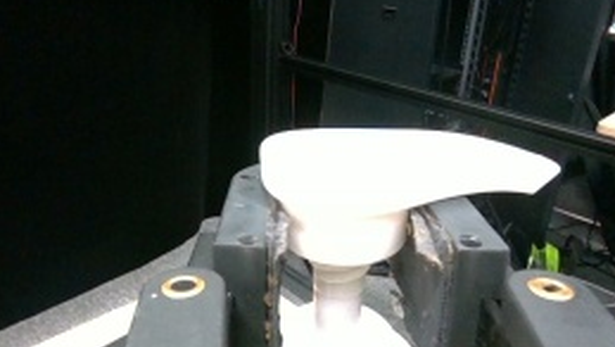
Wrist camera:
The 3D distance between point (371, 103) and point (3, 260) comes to 108.5 centimetres.
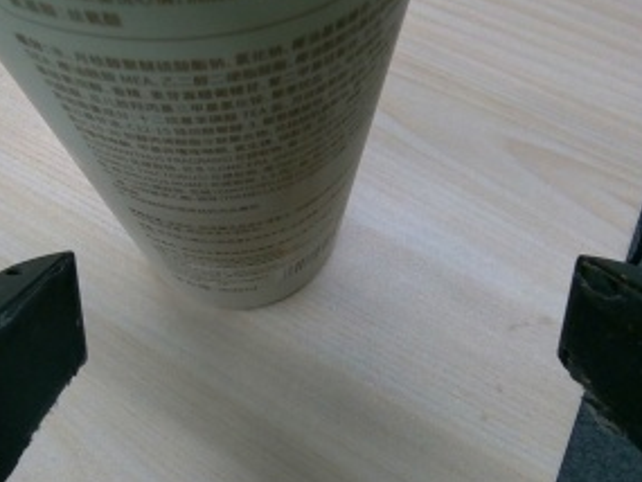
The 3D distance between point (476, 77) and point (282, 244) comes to 15.0 centimetres.
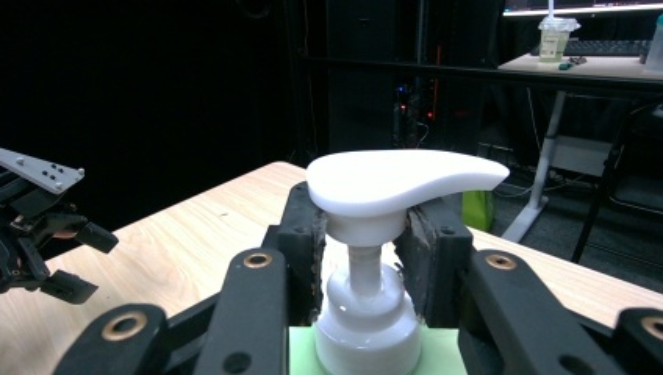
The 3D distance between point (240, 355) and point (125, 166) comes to 137.2 centimetres.
